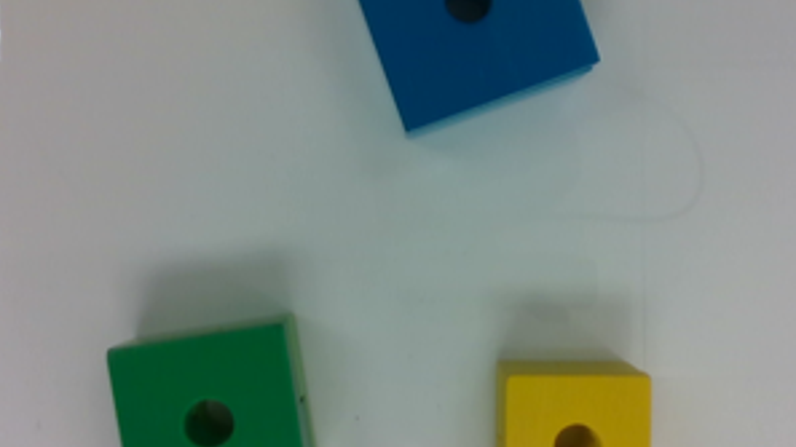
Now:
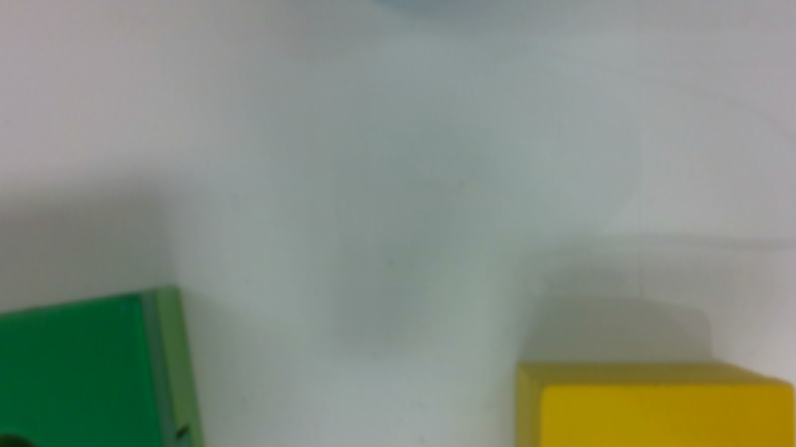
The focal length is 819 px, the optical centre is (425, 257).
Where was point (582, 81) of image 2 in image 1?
[538, 189]
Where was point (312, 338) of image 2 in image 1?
[373, 344]
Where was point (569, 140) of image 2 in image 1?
[529, 225]
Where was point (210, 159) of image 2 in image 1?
[313, 236]
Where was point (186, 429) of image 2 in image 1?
[303, 397]
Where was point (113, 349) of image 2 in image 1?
[269, 353]
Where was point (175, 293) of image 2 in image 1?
[293, 318]
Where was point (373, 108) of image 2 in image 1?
[411, 205]
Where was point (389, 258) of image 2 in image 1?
[420, 296]
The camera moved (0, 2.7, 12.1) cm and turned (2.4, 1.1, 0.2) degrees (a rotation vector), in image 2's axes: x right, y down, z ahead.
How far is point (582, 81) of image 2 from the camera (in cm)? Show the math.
In image 1: (538, 189)
Lens distortion: small
Without the rotation = (538, 189) rotated by (-2.4, -1.1, -0.2) degrees = (522, 223)
Disparity in y = 223 - 81 = 142 px
Pixels from centre = 223 - 257 = -34 px
Depth = (focal length * move down - pixels from centre * move ahead) / disparity = (819 * 2.7 - (-34) * 12.1) / 142 = (2211.3 - (-411.4)) / 142 = 2622.7 / 142 = 18.5 cm
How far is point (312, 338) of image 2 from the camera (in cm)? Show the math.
In image 1: (373, 344)
Lens distortion: small
Without the rotation = (373, 344) rotated by (-2.4, -1.1, -0.2) degrees = (357, 379)
Disparity in x = 357 - 312 = 45 px
Pixels from centre = 357 - 425 = -68 px
Depth = (focal length * move right - pixels from centre * move ahead) / disparity = (819 * 0 - (-68) * 12.1) / 45 = (0 - (-822.8)) / 45 = 822.8 / 45 = 18.3 cm
